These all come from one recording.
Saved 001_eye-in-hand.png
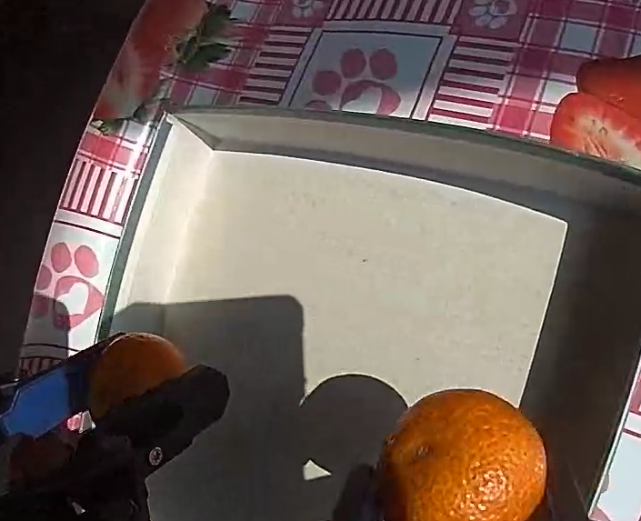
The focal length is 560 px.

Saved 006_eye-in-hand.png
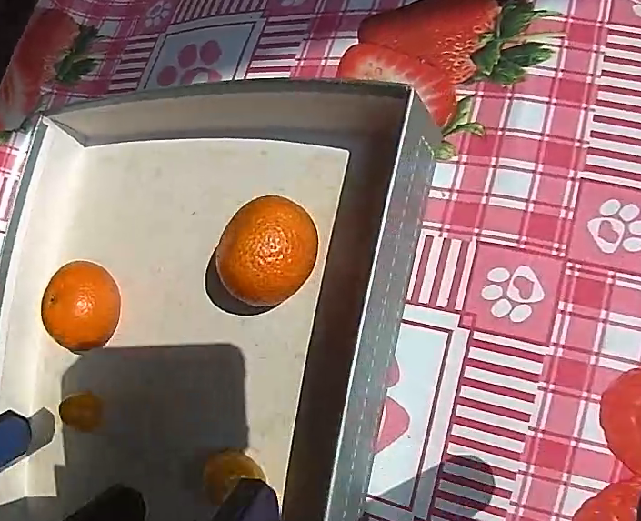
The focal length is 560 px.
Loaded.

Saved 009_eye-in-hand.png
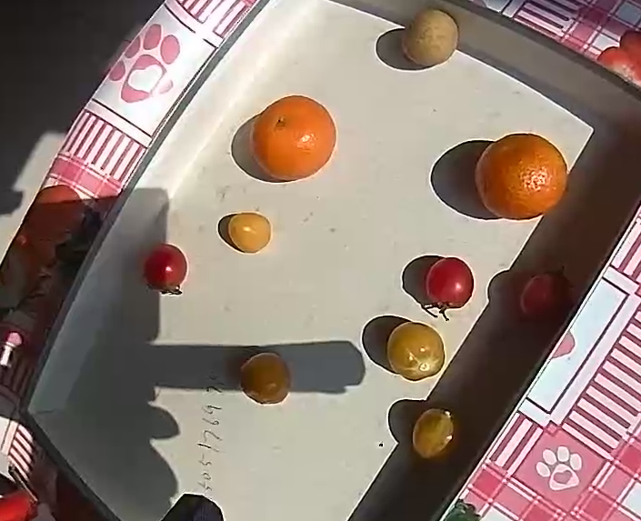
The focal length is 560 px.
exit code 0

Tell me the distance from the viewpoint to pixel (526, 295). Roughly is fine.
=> Approximately 212 mm
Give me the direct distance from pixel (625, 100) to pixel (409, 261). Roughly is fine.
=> Approximately 120 mm
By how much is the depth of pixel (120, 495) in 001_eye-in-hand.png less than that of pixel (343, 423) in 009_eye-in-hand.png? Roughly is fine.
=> 123 mm
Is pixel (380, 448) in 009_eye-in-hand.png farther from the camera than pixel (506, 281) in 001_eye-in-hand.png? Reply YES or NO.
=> YES
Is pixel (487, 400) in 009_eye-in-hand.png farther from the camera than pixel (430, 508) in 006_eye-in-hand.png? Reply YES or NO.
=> YES
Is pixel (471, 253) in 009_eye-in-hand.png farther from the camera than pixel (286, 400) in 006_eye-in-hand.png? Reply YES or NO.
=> YES
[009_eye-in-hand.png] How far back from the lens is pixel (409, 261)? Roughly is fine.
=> Approximately 248 mm
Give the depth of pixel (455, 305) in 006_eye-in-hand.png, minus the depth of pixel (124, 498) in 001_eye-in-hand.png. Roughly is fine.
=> 63 mm
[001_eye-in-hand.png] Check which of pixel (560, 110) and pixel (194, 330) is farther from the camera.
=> Pixel (194, 330)
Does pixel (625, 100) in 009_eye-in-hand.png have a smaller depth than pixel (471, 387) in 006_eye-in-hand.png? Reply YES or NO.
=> NO
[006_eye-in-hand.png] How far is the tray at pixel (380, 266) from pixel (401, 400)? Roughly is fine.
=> Approximately 51 mm
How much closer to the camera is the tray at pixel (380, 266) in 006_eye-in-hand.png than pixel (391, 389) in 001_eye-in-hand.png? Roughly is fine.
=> 30 mm
